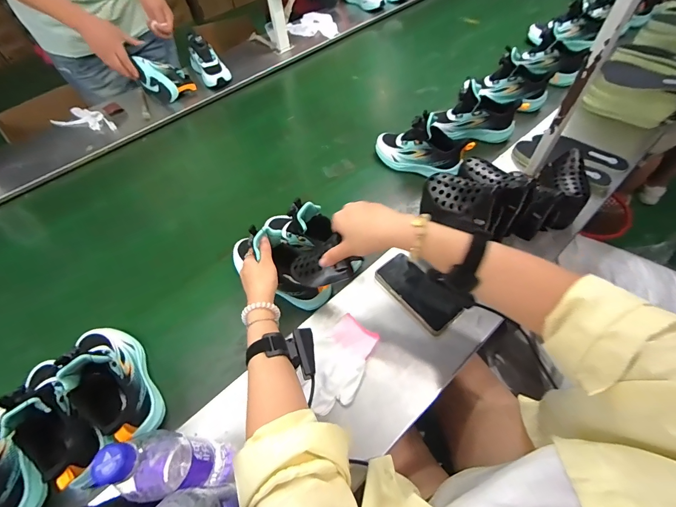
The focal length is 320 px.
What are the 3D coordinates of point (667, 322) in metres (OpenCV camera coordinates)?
(0.288, 0.060, 0.283)

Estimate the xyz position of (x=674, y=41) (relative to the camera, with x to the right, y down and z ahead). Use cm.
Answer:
(102.1, -64.5, 98.2)

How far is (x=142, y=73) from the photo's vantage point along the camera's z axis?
39.69 inches

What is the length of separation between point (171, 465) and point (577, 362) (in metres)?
0.49

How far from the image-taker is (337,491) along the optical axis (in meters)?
0.32

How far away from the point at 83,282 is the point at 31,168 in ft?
1.54

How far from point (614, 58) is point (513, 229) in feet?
2.28

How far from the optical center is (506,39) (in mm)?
1249

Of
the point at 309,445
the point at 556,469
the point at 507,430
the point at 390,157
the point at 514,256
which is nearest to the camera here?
the point at 556,469

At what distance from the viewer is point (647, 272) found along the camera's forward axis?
2.728 feet

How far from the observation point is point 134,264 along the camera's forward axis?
2.567 ft

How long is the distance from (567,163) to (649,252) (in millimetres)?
1081

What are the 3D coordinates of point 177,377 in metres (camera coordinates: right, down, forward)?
(-0.286, 0.221, 0.575)

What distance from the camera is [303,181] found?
0.83 meters

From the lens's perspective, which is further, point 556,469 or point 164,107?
point 164,107

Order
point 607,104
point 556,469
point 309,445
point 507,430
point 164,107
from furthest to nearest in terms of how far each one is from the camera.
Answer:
point 164,107, point 607,104, point 507,430, point 309,445, point 556,469

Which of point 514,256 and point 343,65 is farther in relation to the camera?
point 343,65

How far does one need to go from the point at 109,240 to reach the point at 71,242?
9.5 centimetres

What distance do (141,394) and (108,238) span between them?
478mm

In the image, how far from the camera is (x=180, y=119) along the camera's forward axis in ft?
3.37

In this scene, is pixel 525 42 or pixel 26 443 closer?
pixel 26 443

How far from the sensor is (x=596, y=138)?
3.262ft

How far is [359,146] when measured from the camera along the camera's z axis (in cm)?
88.2
